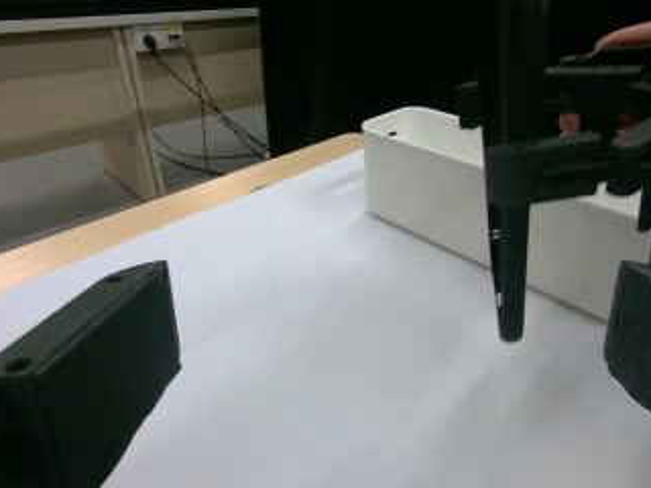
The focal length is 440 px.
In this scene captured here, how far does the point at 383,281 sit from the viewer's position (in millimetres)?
378

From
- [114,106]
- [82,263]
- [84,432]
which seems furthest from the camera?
[114,106]

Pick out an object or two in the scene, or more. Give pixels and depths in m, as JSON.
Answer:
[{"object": "case", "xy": [442, 198], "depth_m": 0.384}]

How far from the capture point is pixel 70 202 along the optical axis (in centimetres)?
192.9

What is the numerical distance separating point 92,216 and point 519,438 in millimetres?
1909

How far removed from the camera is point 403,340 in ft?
1.047

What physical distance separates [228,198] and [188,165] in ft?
5.529

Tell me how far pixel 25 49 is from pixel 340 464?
1.573 m

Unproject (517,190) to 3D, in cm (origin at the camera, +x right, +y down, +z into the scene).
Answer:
(7.1, -2.0, 15.8)

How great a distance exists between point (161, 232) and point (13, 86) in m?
1.280

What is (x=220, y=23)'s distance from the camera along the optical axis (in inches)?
65.95

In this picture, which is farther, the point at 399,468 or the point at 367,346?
the point at 367,346

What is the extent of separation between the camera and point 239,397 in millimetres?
281

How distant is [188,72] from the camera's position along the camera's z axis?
1682mm

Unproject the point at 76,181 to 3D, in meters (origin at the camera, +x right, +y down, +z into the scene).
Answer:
(-1.130, -0.283, 2.086)

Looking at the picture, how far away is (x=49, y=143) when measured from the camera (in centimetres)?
149.7

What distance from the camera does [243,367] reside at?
0.301m

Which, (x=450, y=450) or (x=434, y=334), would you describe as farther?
(x=434, y=334)
